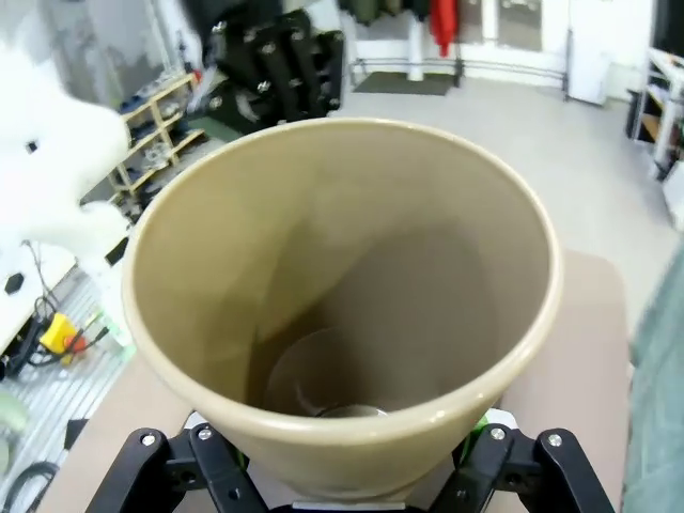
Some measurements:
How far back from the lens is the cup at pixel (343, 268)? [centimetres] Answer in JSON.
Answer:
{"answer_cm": 13.5}
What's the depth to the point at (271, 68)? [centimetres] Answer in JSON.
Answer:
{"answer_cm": 18.9}
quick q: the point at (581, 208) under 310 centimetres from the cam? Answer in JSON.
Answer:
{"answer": true}
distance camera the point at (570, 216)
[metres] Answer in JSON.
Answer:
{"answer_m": 1.780}
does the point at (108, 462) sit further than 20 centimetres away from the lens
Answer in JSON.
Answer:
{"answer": true}
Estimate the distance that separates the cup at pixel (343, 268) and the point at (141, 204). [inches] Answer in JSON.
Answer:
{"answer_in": 112.3}
